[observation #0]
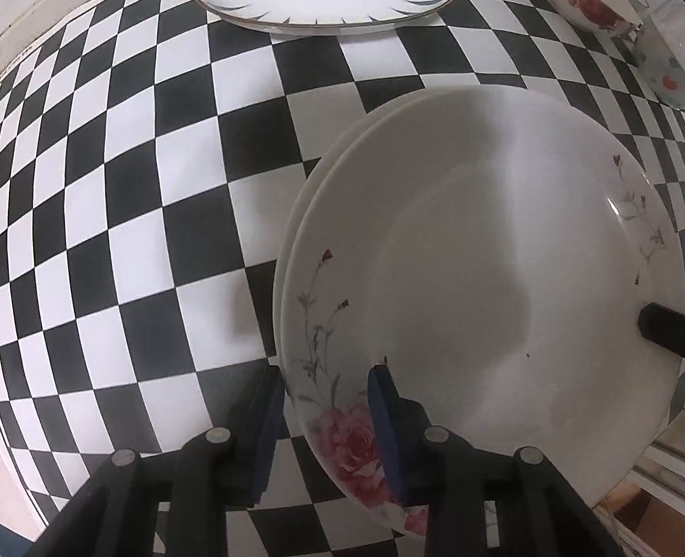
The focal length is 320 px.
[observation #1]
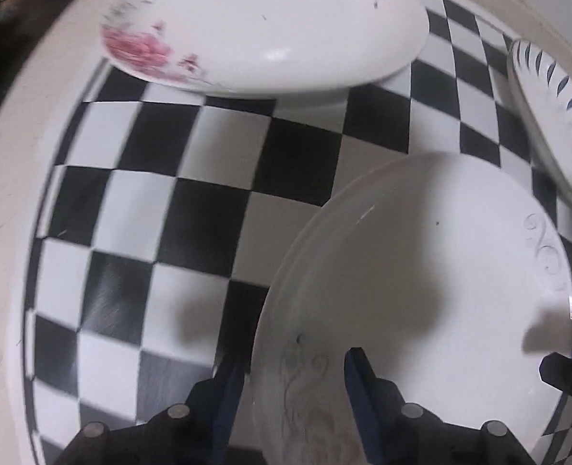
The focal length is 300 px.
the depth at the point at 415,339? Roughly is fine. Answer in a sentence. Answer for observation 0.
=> The distance from the camera to the point at 415,339 comes out to 142 millimeters.
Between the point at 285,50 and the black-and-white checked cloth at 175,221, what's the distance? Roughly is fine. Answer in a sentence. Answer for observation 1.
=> The distance of the point at 285,50 from the black-and-white checked cloth at 175,221 is about 121 millimeters.
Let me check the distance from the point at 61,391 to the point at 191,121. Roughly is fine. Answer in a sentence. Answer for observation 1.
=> Going straight from the point at 61,391 to the point at 191,121 covers 164 millimeters.
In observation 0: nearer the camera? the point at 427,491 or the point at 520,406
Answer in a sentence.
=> Out of the point at 427,491 and the point at 520,406, closest to the camera is the point at 427,491.
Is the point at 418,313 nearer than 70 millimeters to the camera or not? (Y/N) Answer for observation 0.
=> N
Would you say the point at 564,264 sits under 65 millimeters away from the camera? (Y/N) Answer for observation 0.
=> N
